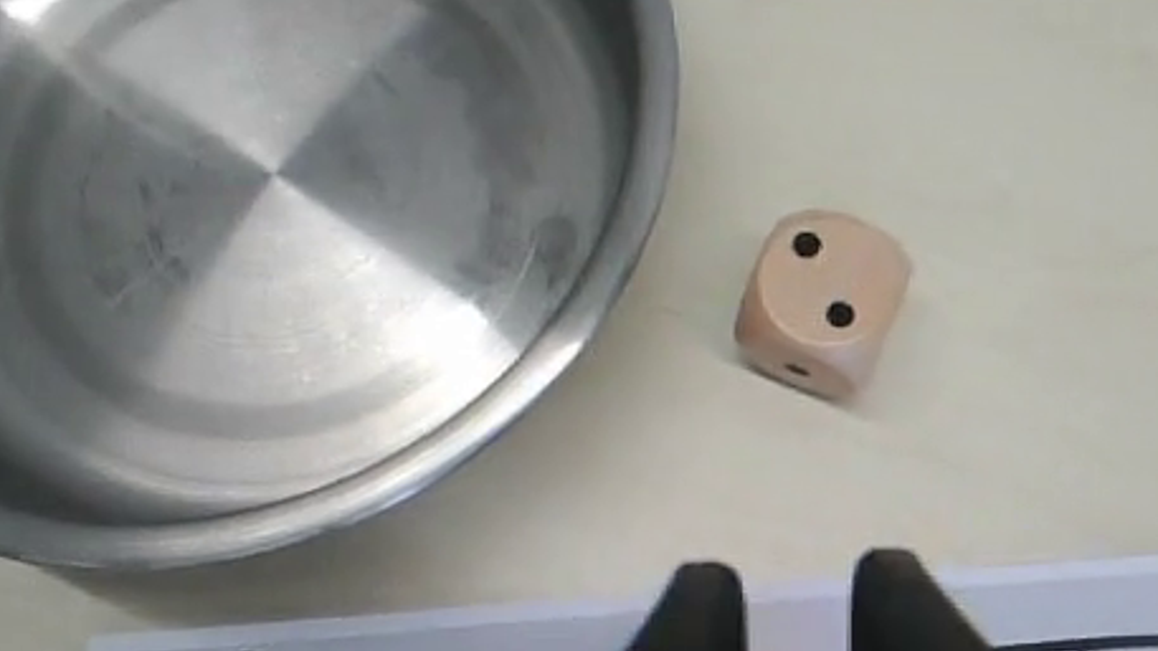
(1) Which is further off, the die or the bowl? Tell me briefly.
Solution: The farther one is the bowl.
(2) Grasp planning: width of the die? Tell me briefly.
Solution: Close to 2.8cm.
